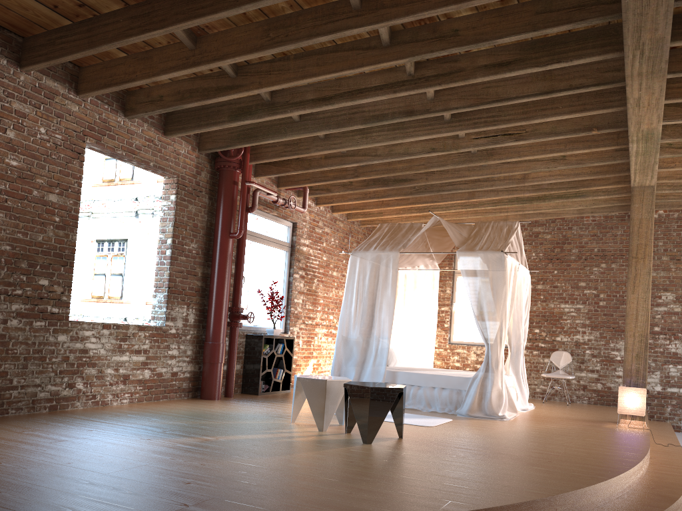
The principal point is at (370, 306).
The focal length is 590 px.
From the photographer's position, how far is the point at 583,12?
4.37 m

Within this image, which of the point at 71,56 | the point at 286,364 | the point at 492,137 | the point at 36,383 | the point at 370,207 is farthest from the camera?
the point at 370,207

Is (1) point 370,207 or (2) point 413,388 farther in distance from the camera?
(1) point 370,207

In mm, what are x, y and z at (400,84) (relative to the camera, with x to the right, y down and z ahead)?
(280, -2121, 5605)

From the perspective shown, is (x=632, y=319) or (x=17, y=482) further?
(x=632, y=319)

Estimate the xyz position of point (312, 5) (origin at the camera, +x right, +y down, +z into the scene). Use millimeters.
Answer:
(-473, -2389, 4664)

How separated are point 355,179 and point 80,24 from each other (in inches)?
166

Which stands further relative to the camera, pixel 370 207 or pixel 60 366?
pixel 370 207

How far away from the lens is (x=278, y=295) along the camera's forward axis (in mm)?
8805

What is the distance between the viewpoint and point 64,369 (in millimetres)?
5766

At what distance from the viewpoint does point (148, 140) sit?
6606mm

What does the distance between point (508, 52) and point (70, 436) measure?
484cm

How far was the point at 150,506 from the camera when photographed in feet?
9.56

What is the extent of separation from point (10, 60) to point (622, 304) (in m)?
9.23

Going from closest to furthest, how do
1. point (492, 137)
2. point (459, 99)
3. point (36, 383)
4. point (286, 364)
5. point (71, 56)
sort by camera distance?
1. point (71, 56)
2. point (36, 383)
3. point (459, 99)
4. point (492, 137)
5. point (286, 364)

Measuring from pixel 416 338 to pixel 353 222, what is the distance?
2.90 metres

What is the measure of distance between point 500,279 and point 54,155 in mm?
5153

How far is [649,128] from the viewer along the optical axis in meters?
5.74

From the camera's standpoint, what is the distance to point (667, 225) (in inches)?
390

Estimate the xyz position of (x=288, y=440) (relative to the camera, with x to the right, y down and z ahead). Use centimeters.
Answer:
(-68, 113, 496)

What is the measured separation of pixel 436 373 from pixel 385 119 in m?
3.40

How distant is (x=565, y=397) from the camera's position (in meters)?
9.85

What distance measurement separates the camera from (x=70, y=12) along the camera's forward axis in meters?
4.82
